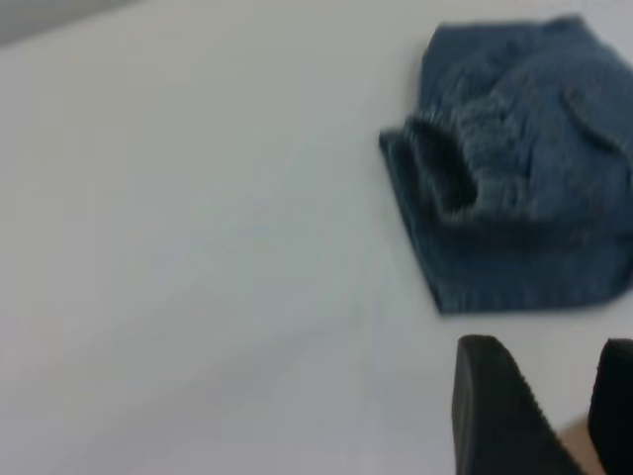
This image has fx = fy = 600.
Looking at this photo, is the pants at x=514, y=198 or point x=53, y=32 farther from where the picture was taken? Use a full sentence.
Given the pants at x=514, y=198 and point x=53, y=32, the farther one from the lens is point x=53, y=32.
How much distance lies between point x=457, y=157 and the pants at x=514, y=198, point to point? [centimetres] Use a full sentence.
The real-world distance between point x=457, y=157 and the pants at x=514, y=198 is approximately 7.0 centimetres.
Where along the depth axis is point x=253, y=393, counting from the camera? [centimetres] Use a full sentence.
Point x=253, y=393 lies at roughly 49.0 centimetres from the camera.
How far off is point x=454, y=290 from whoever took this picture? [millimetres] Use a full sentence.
From where the picture was taken, point x=454, y=290 is about 536 millimetres away.
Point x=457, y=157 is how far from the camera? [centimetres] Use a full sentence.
The z-distance from the camera to point x=457, y=157 is 56.8 centimetres.
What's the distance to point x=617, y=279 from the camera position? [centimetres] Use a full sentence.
The camera sees point x=617, y=279 at a depth of 54.8 centimetres.
